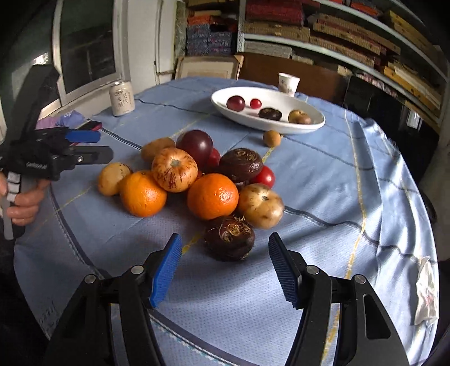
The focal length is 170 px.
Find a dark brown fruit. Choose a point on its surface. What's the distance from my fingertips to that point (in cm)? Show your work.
Where the fingertips would meet: pixel (227, 239), depth: about 12.9 cm
Dark brown fruit: pixel (228, 236), depth: about 13.1 cm
Forward = object depth - fingertip depth = 13.1 - 12.9 = 0.2 cm
Right of the fingertips: about 0.1 cm
Down from the fingertips: about -0.2 cm
Distance = sqrt(forward^2 + right^2 + down^2) = sqrt(0.2^2 + 0.1^2 + (-0.2)^2) = 0.3 cm
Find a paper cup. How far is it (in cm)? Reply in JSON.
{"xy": [288, 83], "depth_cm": 45.2}
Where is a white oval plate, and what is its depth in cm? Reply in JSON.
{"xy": [275, 99], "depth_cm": 41.6}
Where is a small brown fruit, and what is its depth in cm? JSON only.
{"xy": [270, 137], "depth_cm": 25.1}
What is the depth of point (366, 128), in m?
0.398
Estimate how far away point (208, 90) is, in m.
0.504
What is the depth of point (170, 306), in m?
0.096
